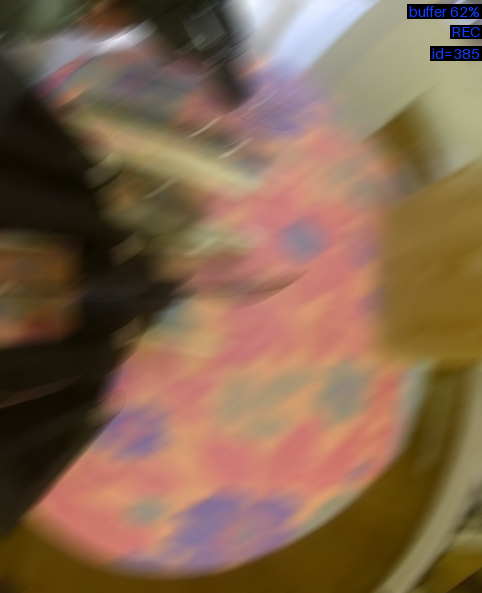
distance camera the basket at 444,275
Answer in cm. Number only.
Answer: 15.3
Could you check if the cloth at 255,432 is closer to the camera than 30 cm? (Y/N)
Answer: Y
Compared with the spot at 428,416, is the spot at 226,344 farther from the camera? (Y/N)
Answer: N
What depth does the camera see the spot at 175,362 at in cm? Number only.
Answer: 14.1
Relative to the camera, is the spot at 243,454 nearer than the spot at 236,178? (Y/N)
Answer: Y
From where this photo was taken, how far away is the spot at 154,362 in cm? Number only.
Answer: 13.7
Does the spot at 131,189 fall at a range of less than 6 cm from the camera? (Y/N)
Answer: N
